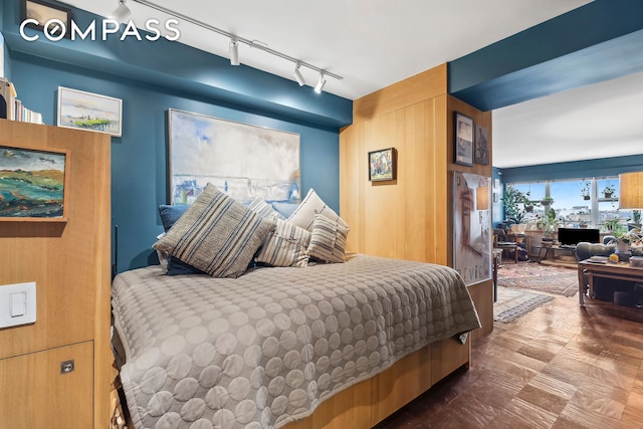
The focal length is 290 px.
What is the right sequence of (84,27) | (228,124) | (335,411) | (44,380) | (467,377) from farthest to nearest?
(228,124)
(467,377)
(84,27)
(335,411)
(44,380)

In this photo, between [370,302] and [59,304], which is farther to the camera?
[370,302]

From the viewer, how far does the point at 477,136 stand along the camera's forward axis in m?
2.99

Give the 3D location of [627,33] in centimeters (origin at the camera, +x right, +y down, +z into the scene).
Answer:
(185, -110, 173)

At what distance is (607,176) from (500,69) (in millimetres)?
7586

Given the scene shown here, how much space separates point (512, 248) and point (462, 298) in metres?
6.65

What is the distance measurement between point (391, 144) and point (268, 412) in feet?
8.77

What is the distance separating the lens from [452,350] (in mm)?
2137

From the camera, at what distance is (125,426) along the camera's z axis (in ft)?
3.41

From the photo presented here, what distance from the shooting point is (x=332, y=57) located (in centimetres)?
250

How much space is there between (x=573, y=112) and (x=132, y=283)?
17.7ft

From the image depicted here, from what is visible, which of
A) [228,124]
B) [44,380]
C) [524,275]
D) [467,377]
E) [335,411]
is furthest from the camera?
[524,275]

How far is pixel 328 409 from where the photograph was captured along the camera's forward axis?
54.6 inches

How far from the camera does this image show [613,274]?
3.66 m

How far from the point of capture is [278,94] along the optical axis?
2.80 metres

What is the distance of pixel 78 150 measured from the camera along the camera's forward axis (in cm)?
92

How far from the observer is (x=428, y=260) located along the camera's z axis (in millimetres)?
2746

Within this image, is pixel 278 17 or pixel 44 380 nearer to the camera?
pixel 44 380

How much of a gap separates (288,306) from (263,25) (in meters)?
1.96

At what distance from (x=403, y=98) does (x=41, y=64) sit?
2905 mm

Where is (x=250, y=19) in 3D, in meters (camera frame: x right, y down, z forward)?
(-0.49, -1.36, 1.99)

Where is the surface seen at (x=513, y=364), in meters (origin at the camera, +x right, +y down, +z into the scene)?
(1.61, 1.26, 2.39)

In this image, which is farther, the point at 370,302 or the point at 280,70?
the point at 280,70
